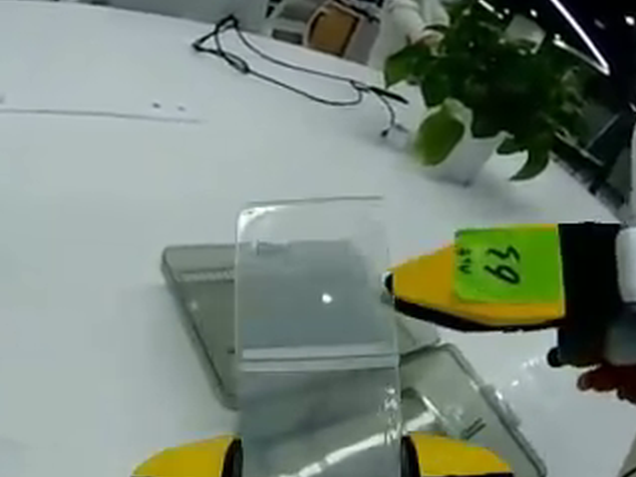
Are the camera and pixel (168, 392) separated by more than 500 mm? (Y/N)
N.

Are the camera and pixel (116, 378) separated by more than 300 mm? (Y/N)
N.

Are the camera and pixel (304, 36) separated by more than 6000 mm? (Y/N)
N.

